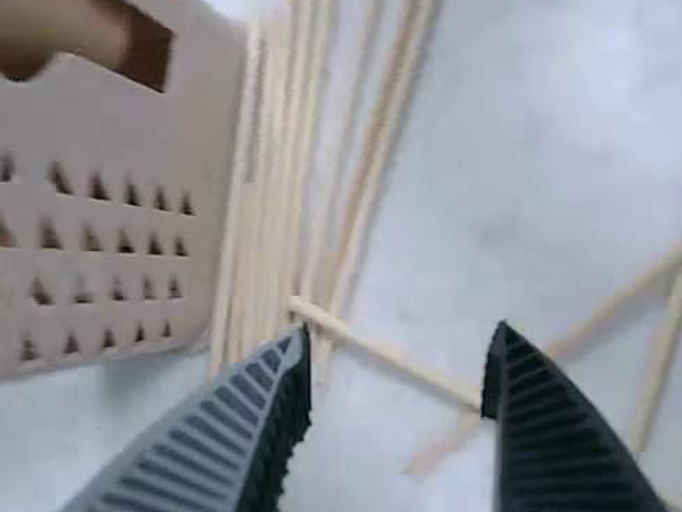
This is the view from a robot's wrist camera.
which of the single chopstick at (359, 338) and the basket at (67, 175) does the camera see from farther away The single chopstick.
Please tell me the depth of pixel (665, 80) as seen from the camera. Approximately 212 mm.
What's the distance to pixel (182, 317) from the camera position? Pixel (182, 317) sits about 261 mm away.
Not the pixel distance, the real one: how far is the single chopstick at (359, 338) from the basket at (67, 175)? Looks like 120 mm.
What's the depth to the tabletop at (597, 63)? Estimated at 221 mm.
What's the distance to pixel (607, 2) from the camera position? The depth is 222 mm.
